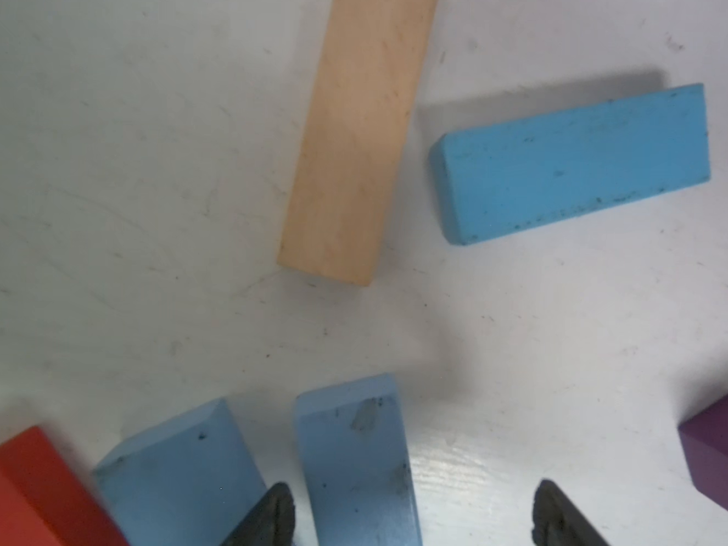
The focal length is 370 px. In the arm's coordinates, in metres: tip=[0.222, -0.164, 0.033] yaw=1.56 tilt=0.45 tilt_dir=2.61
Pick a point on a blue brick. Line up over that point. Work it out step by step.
Blue brick: at (359, 498)
Where the gripper would land: (406, 474)
Error right in the picture ≈ -0.013 m
Error up in the picture ≈ -0.006 m
Picture right, in the arm's axes = (cos(yaw), sin(yaw)) = (cos(1.56), sin(1.56)) = (0.011, 1.000)
Picture up, in the arm's axes = (-sin(yaw), cos(yaw)) = (-1.000, 0.011)
Move = error right × picture right + error up × picture up = -0.013 × (0.011, 1.000) + (-0.006) × (-1.000, 0.011) = (0.006, -0.013) m
New position = tip + move = (0.222, -0.164) + (0.006, -0.013) = (0.228, -0.177) m
Distance to move = √(0.006² + (-0.013)²) = 0.014 m
Already lined up (within 0.02 m)? 0.014 < 0.02, so yes
